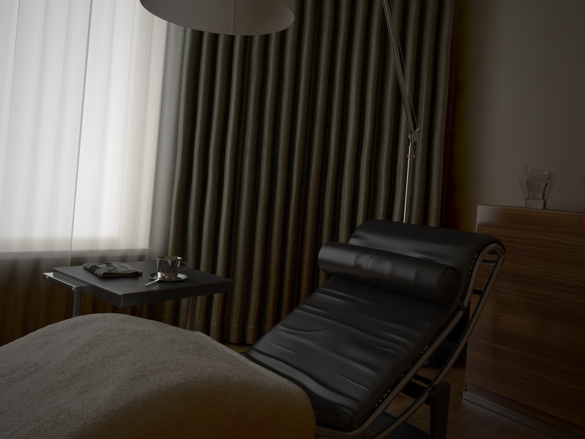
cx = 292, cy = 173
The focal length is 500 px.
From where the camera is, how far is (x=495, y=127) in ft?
9.04

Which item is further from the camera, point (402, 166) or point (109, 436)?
point (402, 166)

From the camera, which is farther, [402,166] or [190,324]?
[402,166]

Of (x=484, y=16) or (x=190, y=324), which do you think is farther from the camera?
(x=484, y=16)

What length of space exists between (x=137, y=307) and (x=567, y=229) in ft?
7.33

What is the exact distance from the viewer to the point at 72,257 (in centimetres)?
264

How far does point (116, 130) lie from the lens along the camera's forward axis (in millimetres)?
2759

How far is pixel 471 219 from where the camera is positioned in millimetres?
2826

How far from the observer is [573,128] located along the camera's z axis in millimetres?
2446

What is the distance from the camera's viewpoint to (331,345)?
1663mm

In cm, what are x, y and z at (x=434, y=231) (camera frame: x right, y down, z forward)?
(53, 22, 189)

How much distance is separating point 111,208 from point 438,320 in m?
1.87

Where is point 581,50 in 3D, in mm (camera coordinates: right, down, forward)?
(1401, -600, 2443)

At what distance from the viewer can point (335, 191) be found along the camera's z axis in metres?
2.87

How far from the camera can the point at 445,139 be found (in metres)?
2.97

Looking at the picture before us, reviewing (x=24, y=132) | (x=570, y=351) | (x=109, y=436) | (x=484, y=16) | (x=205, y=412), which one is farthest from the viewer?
(x=484, y=16)

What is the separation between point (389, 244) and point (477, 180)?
3.65 ft

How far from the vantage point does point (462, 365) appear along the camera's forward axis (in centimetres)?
277

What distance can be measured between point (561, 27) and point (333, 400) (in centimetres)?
214

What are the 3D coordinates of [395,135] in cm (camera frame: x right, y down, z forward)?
(58, -22, 286)

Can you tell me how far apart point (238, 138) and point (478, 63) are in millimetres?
1425

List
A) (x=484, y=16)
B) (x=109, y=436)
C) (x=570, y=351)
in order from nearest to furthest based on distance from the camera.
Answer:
1. (x=109, y=436)
2. (x=570, y=351)
3. (x=484, y=16)

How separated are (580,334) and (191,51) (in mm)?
2334
